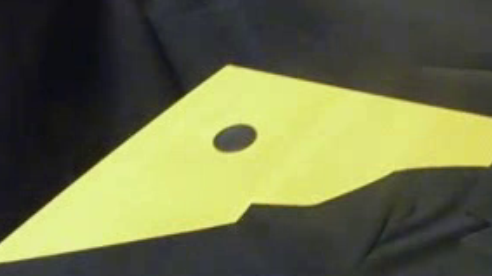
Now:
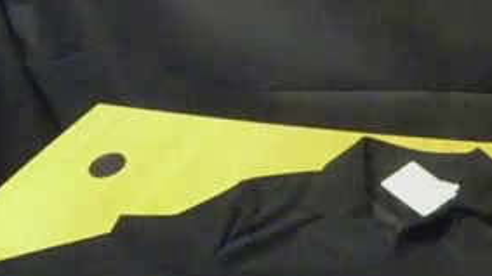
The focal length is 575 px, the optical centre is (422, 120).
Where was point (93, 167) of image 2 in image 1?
[218, 139]
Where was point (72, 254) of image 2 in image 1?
[192, 245]
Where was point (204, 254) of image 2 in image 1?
[350, 258]
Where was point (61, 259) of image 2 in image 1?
[179, 251]
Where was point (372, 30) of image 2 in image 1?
out of view
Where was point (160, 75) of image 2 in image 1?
[298, 39]
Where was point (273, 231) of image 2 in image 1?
[432, 238]
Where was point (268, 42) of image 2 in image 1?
[426, 13]
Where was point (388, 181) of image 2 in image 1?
out of view
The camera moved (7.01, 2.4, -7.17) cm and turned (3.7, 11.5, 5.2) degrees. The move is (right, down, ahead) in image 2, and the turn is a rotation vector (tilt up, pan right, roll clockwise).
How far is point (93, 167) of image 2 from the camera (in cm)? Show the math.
Match in image 1: (218, 139)
Lens distortion: too large to triangulate
Depth ≈ 67.1 cm
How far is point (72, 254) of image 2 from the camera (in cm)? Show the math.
Match in image 1: (192, 245)
Lens distortion: too large to triangulate
Depth ≈ 48.8 cm
